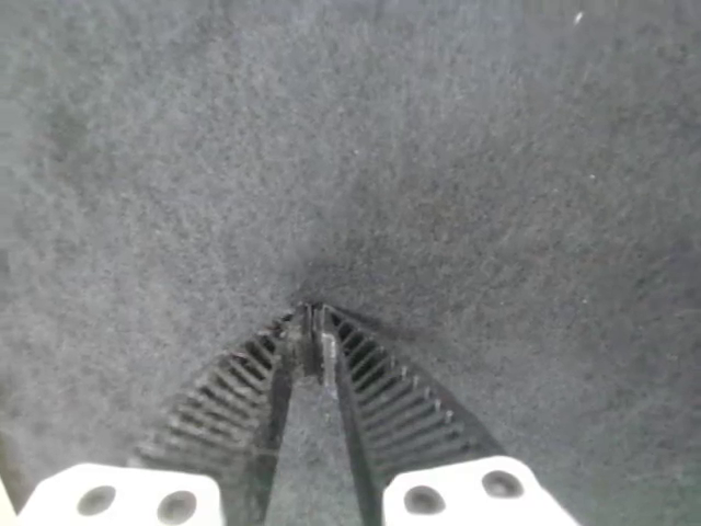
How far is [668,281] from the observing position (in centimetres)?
11.1

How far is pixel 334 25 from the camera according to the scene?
0.099 meters

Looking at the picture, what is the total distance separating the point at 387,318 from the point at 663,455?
0.079 metres

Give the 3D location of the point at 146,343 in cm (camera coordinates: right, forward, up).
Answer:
(-4.8, 12.1, -2.1)

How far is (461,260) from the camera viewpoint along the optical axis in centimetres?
11.1

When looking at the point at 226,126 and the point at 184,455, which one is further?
the point at 226,126

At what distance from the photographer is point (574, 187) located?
0.346 feet

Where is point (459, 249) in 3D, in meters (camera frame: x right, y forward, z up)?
(0.026, 0.111, 0.001)

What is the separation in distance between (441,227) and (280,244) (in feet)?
0.118

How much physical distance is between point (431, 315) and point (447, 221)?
0.88 inches

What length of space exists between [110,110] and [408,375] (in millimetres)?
83

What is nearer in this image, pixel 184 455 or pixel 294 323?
pixel 184 455

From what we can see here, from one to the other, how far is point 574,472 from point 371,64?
0.111 m

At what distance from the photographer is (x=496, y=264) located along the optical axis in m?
0.111

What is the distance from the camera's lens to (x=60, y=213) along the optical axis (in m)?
0.112

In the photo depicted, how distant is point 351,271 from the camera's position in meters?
0.113

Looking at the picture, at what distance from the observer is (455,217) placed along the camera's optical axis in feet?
0.356

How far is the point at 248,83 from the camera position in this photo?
0.102 m

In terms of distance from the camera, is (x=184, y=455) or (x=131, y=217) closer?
(x=184, y=455)

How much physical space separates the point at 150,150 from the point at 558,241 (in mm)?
90

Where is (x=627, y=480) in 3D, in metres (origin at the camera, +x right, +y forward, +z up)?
(0.072, 0.127, -0.057)
